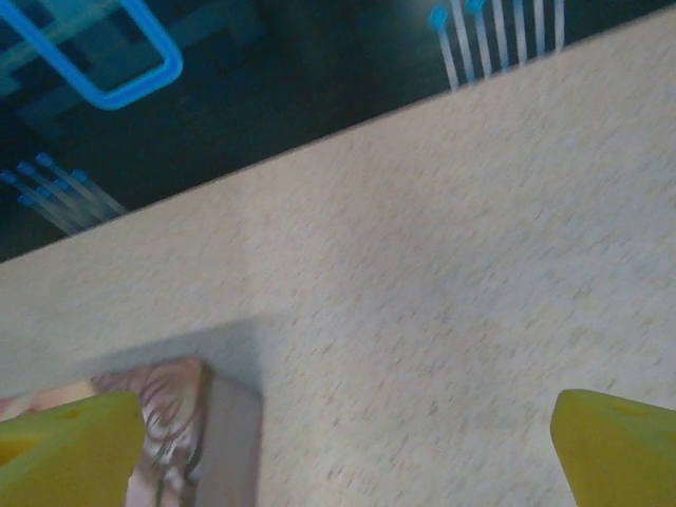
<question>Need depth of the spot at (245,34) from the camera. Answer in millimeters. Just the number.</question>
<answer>421</answer>
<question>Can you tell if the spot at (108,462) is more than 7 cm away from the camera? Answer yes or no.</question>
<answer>Yes</answer>
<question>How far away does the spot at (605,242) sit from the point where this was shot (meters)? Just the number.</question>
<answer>0.304</answer>
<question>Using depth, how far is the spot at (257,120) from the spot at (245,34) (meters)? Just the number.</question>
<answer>0.102</answer>
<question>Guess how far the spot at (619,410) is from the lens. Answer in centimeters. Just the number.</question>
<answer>7.8</answer>
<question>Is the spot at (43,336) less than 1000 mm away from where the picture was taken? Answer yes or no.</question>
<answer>Yes</answer>
